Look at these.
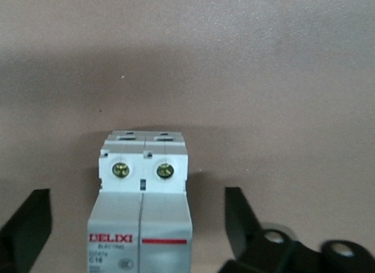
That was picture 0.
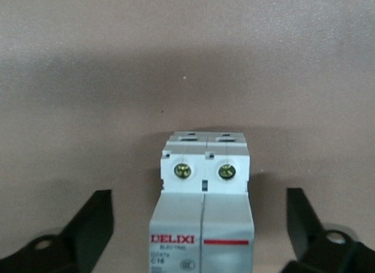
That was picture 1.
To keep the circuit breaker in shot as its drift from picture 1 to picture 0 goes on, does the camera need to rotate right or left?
Left
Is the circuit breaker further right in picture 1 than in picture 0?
Yes
